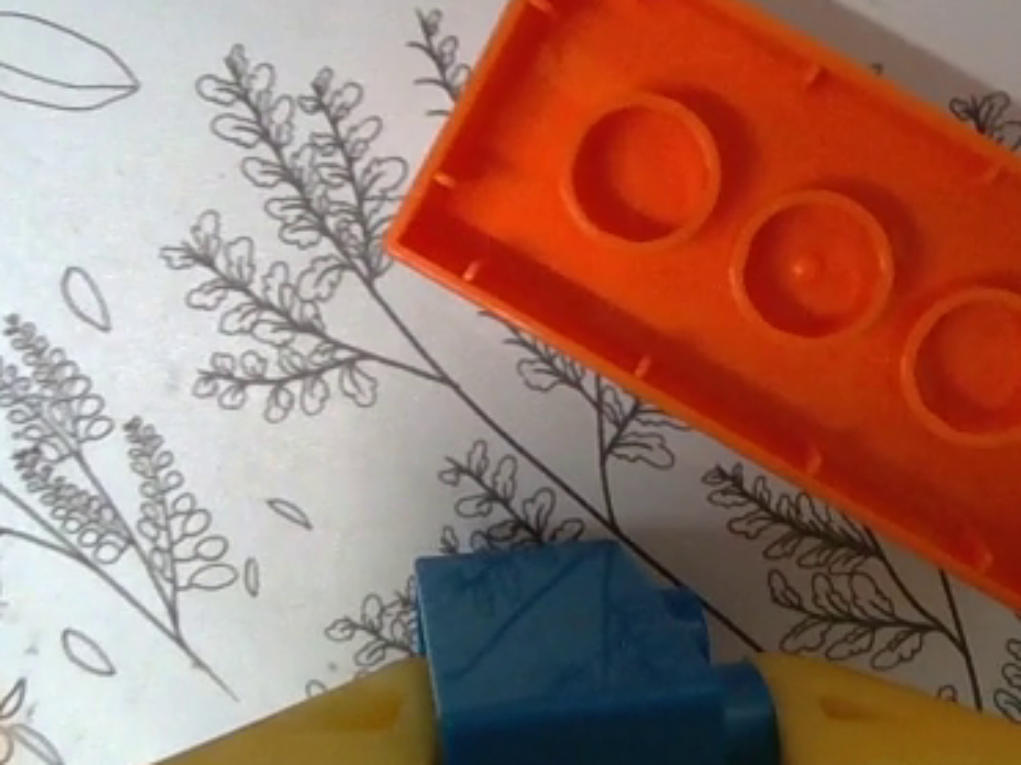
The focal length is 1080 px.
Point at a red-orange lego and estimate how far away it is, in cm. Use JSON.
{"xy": [802, 260], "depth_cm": 9.0}
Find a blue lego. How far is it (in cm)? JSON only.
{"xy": [595, 738], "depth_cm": 7.8}
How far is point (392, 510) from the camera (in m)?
0.105
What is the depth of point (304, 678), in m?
0.108
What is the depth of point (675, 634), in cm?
8.7
